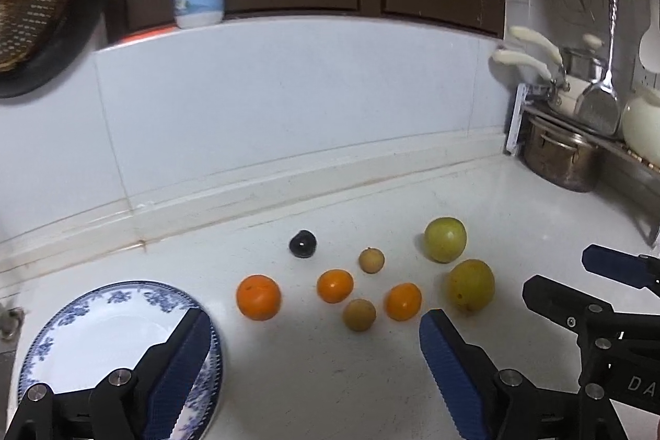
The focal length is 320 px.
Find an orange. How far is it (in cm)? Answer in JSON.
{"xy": [259, 293], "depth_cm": 26.7}
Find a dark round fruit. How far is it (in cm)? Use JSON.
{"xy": [302, 244], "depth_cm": 34.0}
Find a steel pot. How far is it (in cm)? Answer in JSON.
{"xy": [558, 154], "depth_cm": 46.9}
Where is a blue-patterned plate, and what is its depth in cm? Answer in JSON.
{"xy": [105, 329], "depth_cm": 25.6}
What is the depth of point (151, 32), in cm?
29.0
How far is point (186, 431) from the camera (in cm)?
17.9
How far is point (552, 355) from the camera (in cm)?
22.3
